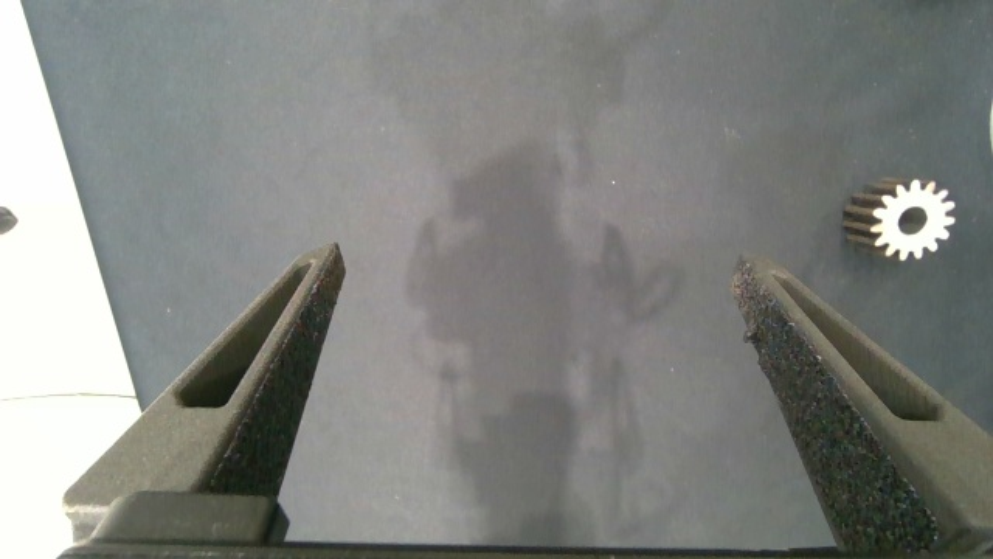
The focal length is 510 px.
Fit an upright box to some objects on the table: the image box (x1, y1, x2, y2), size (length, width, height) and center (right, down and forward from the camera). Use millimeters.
metal gear: [842, 179, 956, 261]; [42, 40, 28]; [218, -34, 274] mm

